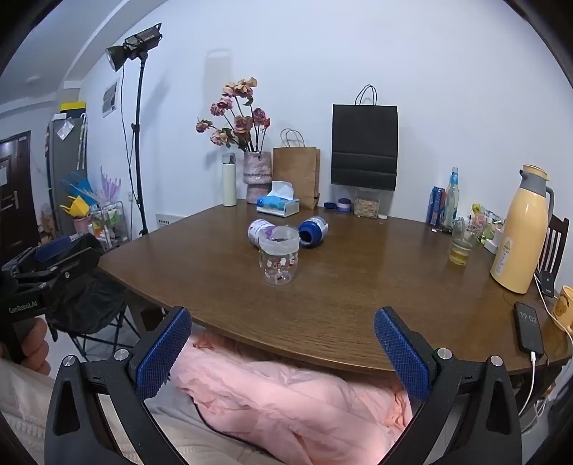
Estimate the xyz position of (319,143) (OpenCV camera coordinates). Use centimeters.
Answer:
(15.6, -43.5, 88.3)

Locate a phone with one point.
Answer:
(528, 331)

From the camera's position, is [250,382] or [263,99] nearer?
[250,382]

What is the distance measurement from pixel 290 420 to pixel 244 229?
21.71 inches

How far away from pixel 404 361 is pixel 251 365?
0.292 m

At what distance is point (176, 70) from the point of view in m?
0.964

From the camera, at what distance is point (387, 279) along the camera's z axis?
40.4cm

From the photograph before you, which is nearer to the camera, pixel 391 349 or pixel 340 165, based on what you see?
pixel 391 349

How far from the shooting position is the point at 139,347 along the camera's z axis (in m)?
0.064

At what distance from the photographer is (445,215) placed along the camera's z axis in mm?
734

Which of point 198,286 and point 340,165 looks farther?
point 340,165

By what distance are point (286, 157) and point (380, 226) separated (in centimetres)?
49.5

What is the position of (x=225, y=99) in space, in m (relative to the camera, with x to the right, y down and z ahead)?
(-0.230, -0.567, 0.716)

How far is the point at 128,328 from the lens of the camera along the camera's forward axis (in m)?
1.067

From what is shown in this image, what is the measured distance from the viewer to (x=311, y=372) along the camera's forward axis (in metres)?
0.267

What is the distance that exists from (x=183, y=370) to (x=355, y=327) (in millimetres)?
282

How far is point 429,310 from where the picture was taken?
30.5 centimetres

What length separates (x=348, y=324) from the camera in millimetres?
293
